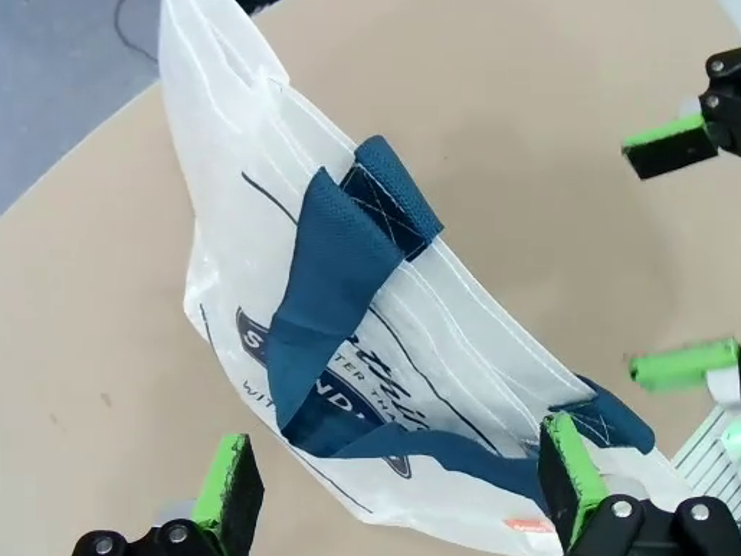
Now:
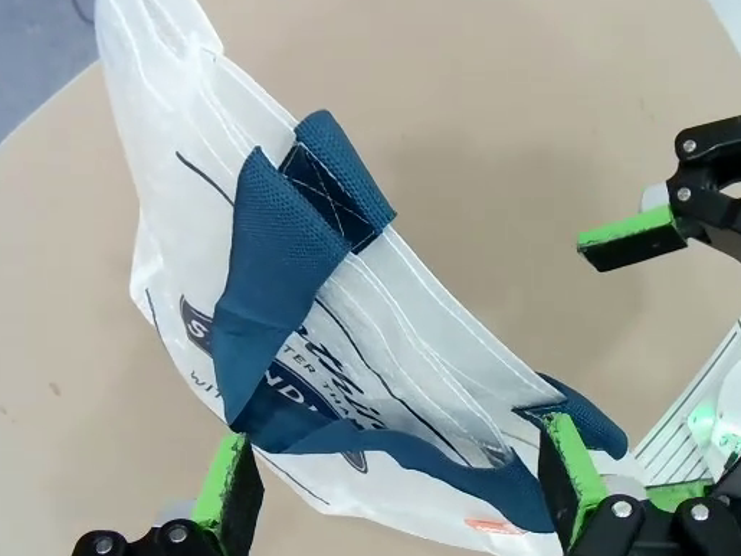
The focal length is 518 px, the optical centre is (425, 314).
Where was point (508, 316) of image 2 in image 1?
[546, 332]
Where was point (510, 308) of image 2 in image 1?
[548, 325]
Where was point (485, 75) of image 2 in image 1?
[521, 100]
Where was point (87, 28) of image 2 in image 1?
[131, 53]
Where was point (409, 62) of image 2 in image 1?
[448, 89]
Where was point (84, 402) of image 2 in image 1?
[135, 411]
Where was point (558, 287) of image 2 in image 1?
[595, 304]
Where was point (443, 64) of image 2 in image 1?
[481, 90]
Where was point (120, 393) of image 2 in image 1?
[171, 403]
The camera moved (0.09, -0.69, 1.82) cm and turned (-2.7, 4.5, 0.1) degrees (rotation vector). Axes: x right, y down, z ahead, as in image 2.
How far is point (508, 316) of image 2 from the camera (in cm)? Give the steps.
Same point in image 1: (546, 332)
Lens distortion: small
Corrected for the turn = (546, 332) rotated by (2.7, -4.5, -0.1) degrees = (504, 307)
Shift in y = 307 − 316 = -9 px, too small to triangulate
Depth ≈ 45.9 cm
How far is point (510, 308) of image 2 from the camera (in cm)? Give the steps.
Same point in image 1: (548, 325)
Lens distortion: small
Corrected for the turn = (548, 325) rotated by (2.7, -4.5, -0.1) degrees = (506, 300)
Shift in y = 300 − 308 = -8 px, too small to triangulate
Depth ≈ 45.9 cm
